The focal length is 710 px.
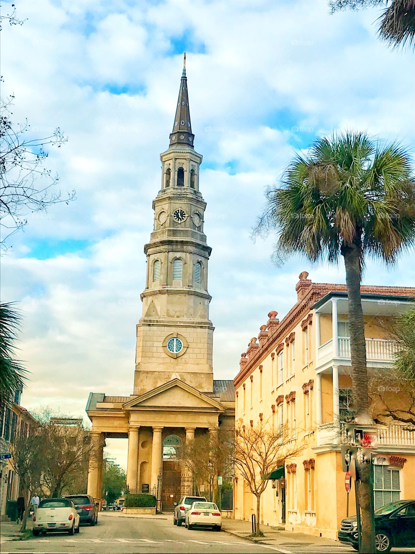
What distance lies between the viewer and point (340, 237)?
2034 centimetres

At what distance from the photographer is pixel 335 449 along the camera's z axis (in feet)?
92.8

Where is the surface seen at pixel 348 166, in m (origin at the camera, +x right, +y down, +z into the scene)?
(4.04, -3.15, 20.45)

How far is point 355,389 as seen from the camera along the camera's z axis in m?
18.7

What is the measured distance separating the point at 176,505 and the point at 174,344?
31.5 m

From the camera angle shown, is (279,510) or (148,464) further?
(148,464)

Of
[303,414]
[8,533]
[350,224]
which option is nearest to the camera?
[350,224]

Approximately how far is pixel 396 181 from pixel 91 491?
61.2 metres

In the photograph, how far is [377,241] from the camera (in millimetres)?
20156

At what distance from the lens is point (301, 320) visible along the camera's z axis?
116ft

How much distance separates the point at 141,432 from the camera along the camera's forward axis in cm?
7206

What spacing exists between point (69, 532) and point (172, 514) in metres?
38.5

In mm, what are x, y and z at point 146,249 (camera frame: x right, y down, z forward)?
(-6622, -2972, 77312)

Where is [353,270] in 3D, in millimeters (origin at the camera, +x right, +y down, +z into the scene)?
(4089, -188, 20016)

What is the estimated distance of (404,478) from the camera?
28828 millimetres

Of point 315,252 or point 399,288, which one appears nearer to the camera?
point 315,252

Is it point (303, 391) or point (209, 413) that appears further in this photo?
point (209, 413)

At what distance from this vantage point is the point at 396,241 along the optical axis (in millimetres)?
19547

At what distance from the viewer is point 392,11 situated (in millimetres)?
15570

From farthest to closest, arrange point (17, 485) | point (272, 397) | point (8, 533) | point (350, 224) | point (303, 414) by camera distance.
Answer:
point (17, 485) > point (272, 397) > point (303, 414) > point (8, 533) > point (350, 224)

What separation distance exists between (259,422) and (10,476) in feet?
75.7

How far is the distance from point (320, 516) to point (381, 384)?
21.2 feet

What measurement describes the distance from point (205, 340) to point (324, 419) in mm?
44141
